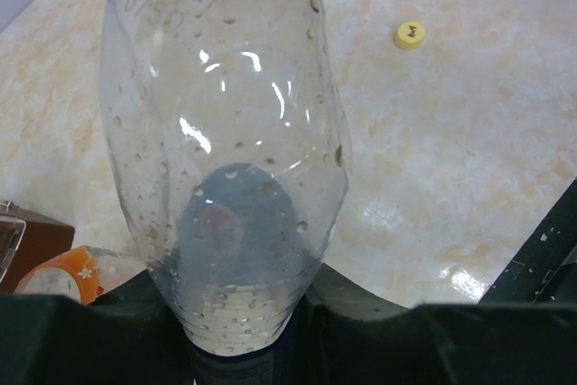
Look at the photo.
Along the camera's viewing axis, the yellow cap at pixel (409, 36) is 0.39 meters out.
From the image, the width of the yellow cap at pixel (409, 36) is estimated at 0.03 meters.
